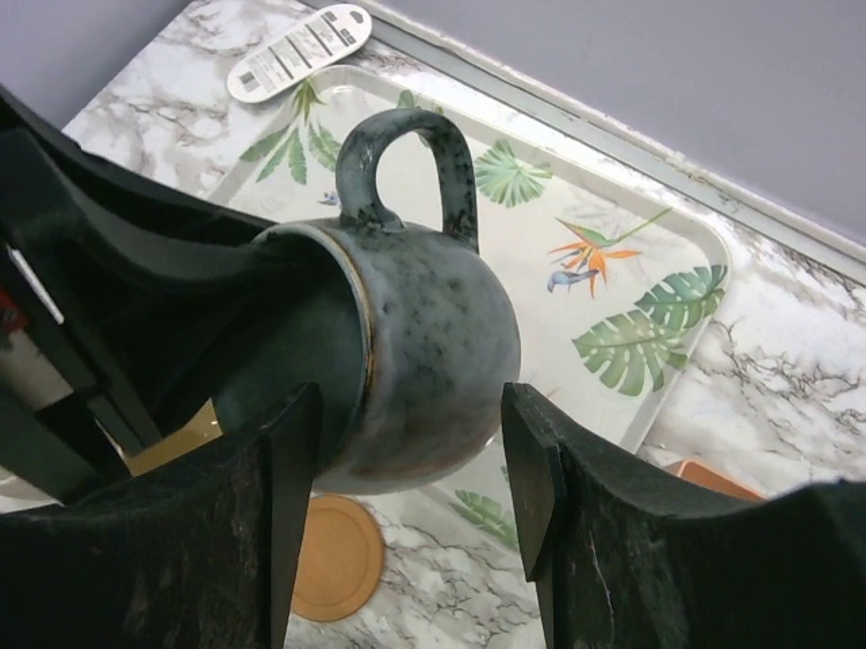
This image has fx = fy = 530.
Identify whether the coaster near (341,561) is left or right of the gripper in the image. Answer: left
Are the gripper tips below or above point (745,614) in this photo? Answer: above
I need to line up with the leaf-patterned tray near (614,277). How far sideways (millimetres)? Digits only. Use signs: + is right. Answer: +160
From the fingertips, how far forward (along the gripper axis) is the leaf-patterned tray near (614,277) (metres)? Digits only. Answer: 0.230
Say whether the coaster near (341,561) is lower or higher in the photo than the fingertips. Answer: lower
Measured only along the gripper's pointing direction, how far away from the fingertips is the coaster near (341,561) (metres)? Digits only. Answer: 0.039
